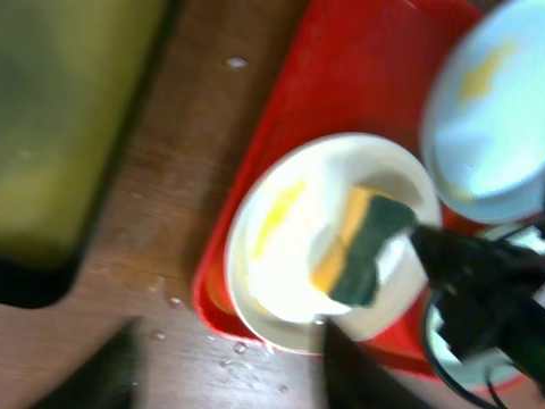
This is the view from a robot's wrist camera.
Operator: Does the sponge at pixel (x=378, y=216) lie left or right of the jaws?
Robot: Right.
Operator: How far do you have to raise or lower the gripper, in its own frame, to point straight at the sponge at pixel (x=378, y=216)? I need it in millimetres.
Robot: 58 millimetres down.
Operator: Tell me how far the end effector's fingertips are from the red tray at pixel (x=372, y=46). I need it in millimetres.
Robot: About 254 millimetres.
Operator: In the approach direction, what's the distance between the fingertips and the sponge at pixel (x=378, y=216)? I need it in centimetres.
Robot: About 17.6 centimetres.
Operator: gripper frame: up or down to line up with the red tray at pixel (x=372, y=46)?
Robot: Up.
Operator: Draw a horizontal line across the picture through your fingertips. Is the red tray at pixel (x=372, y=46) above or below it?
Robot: Above.
